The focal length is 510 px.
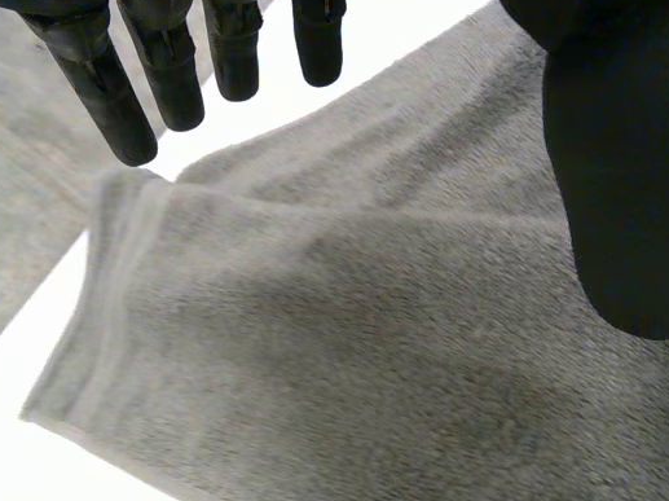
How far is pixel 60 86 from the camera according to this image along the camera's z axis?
21.87 inches

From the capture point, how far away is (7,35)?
1.710 feet

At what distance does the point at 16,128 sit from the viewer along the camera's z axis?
0.526 meters

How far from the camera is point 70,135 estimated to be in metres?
0.563

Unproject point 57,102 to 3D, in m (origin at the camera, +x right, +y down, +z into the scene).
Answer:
(-0.299, -0.159, 0.554)

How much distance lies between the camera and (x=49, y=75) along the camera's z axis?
0.548 m

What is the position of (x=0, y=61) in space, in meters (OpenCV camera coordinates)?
(-0.336, -0.190, 0.517)

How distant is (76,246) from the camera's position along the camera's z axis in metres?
0.555

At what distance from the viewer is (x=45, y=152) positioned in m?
0.546

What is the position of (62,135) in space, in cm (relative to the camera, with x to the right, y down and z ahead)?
(-29.6, -12.5, 55.7)

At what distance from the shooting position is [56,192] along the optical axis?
21.80 inches

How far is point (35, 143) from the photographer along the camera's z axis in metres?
0.539
